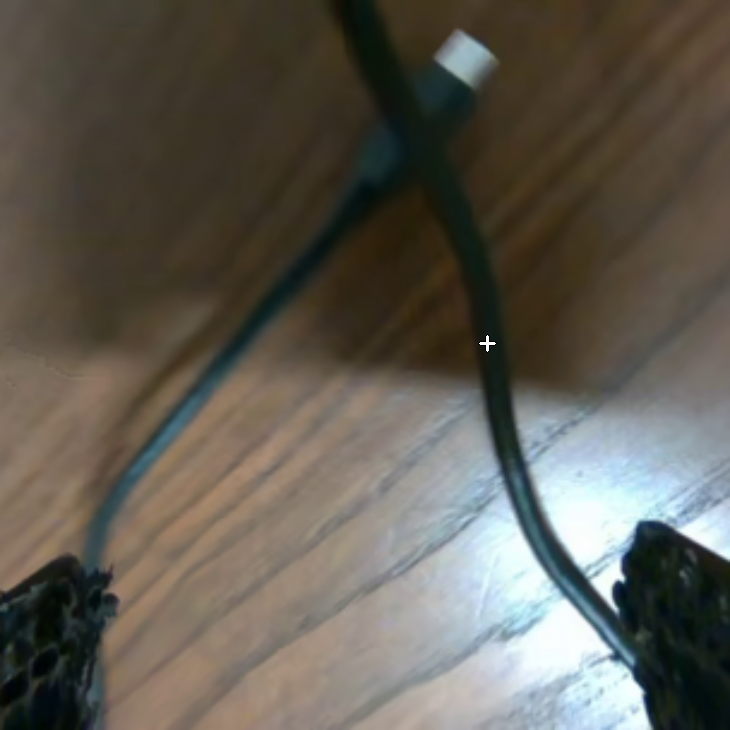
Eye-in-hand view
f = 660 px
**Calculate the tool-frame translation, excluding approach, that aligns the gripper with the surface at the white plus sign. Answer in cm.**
right by 3.1 cm and up by 1.9 cm

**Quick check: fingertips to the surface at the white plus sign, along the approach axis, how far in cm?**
5.2 cm

